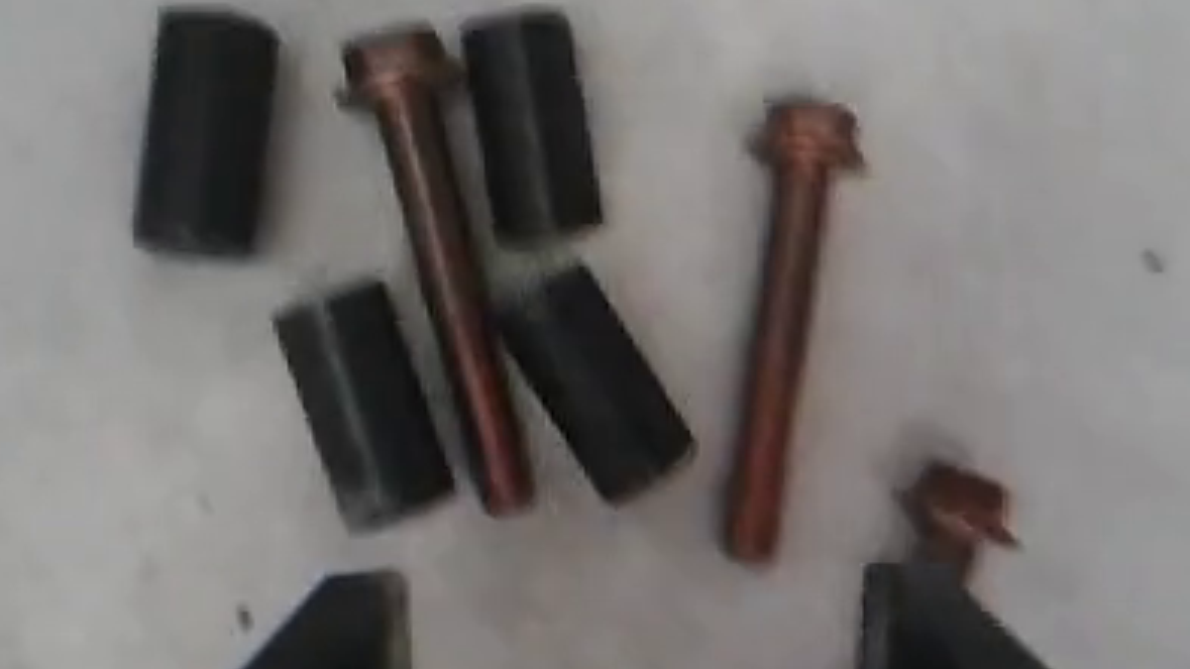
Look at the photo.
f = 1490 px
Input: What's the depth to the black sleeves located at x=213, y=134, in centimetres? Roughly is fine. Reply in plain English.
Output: The camera is separated from the black sleeves located at x=213, y=134 by 21 centimetres.
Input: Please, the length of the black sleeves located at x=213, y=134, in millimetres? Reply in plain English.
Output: The true length of the black sleeves located at x=213, y=134, not its pixel size, is 36 millimetres.
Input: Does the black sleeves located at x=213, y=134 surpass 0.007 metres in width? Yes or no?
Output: yes
